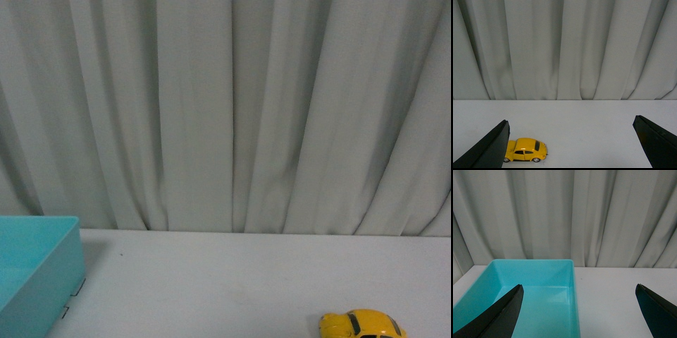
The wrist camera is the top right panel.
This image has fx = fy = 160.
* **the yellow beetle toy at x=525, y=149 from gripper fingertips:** 10.8 in.
